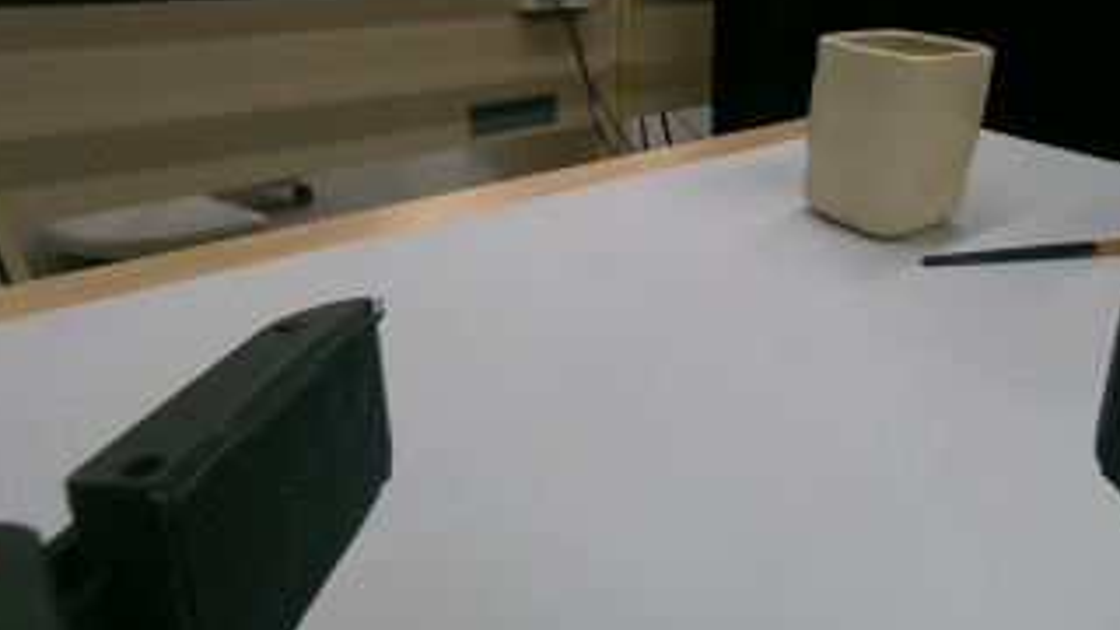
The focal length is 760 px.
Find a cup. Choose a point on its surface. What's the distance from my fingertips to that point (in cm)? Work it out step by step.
Where the fingertips would meet: at (724, 329), depth ≈ 11.4 cm
Cup: at (897, 106), depth ≈ 41.0 cm
Forward = object depth - fingertip depth = 41.0 - 11.4 = 29.6 cm
Right of the fingertips ≈ 11.9 cm
Down from the fingertips ≈ -10.1 cm
Total distance = √(forward² + right² + down²) = √(29.6² + 11.9² + (-10.1)²) = 33.5 cm
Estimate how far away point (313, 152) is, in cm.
140.4
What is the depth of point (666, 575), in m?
0.221
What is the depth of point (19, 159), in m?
1.134
